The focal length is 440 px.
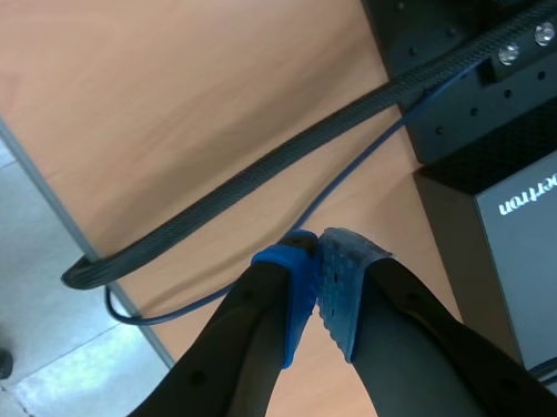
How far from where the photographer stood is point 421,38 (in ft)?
0.992

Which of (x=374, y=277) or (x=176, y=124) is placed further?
(x=176, y=124)

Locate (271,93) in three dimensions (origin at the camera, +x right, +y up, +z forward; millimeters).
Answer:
(-5, 77, 297)

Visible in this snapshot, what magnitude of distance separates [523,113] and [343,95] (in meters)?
0.145

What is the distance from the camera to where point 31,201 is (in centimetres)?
93.8

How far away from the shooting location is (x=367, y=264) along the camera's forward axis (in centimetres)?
10.2

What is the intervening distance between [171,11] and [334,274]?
0.726 feet

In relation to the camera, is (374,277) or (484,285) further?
(484,285)

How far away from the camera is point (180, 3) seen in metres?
0.270

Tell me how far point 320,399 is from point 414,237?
0.536 ft

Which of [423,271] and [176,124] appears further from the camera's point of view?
[423,271]

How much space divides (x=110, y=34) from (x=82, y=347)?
3.219 ft

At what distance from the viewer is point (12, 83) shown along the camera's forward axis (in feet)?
0.856

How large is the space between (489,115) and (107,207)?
285 millimetres

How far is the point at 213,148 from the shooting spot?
29.7cm

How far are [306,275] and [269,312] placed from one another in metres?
0.028

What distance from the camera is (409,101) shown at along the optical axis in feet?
1.035

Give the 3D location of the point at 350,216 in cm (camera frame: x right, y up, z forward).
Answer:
(5.5, -0.7, 33.5)

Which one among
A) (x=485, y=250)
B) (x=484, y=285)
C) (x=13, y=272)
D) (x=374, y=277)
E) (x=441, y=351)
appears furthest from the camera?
(x=13, y=272)

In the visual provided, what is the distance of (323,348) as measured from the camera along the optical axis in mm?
360

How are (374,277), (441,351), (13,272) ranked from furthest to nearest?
(13,272) → (374,277) → (441,351)

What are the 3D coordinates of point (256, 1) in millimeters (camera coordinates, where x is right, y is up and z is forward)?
(-14, 130, 280)

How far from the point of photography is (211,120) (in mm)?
292
